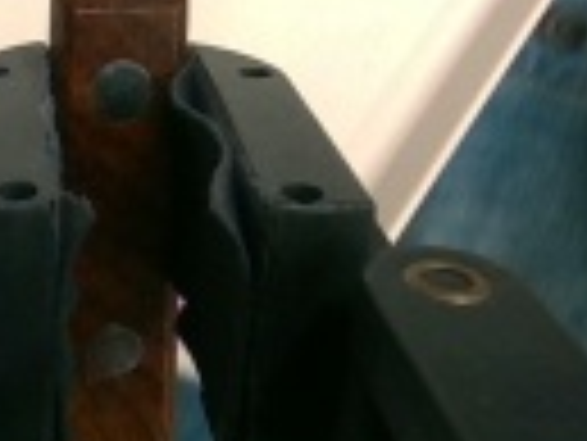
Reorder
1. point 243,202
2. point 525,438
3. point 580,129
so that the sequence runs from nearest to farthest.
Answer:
point 525,438 < point 243,202 < point 580,129

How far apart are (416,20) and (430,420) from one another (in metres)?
0.187

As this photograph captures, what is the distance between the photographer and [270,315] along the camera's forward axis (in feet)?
0.276

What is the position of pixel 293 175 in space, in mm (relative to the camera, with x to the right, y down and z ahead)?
(0, -4, 88)

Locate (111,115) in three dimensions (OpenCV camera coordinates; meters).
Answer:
(-0.019, -0.011, 0.102)

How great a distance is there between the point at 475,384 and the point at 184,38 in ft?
0.164

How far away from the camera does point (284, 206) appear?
0.083 meters

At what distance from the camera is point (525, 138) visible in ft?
0.995

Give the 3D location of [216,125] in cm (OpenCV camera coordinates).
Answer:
(-0.8, -0.9, 9.8)

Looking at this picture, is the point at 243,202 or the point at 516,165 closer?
the point at 243,202

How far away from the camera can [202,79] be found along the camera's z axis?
10.5cm

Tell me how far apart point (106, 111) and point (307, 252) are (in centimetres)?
3.0

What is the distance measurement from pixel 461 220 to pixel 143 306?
0.207 meters

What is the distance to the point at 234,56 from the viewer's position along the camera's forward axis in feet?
0.357

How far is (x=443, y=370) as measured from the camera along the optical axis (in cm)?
7.1

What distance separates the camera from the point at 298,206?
0.083m

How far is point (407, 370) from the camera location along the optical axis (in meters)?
0.073

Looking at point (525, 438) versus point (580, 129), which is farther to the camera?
point (580, 129)

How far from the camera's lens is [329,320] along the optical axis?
86 mm

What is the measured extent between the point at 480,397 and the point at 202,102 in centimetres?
4.7

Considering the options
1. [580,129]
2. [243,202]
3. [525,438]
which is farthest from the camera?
[580,129]

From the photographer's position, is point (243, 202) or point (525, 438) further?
point (243, 202)
